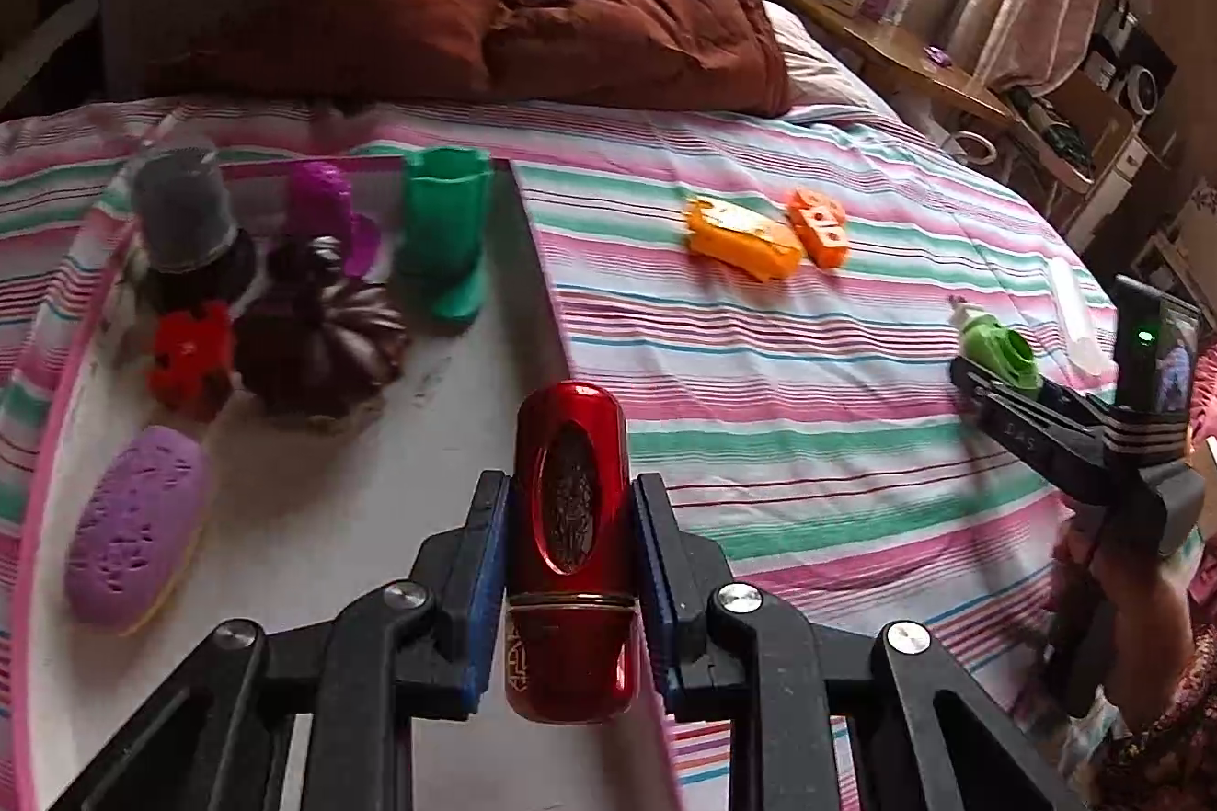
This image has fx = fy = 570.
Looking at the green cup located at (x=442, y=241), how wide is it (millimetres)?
35 mm

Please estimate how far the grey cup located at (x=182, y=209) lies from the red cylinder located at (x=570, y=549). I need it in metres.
0.195 m

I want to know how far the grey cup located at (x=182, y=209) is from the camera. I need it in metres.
0.181 m

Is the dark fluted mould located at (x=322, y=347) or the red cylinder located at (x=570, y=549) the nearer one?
the red cylinder

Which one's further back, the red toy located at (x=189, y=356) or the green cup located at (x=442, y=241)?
the green cup

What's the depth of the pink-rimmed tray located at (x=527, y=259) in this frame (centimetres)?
23.7 cm

